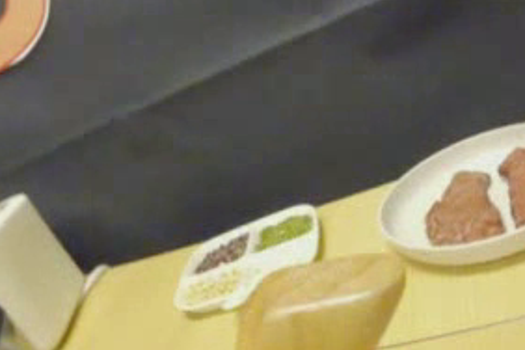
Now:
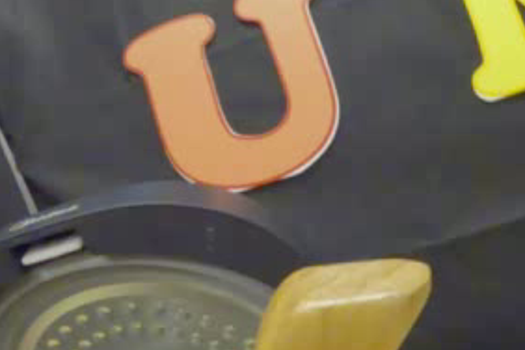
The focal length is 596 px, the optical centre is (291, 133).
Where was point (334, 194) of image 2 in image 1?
[52, 71]
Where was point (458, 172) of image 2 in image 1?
[152, 37]
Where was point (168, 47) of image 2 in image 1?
out of view
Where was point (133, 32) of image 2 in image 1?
out of view
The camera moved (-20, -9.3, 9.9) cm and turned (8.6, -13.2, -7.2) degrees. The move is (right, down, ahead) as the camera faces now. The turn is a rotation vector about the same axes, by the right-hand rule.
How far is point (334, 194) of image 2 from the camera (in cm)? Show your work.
Match in image 1: (52, 71)
Lens distortion: too large to triangulate
Depth by eye ≈ 77.4 cm
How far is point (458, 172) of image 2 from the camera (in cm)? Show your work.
Match in image 1: (152, 37)
Lens distortion: too large to triangulate
Depth by eye ≈ 72.4 cm
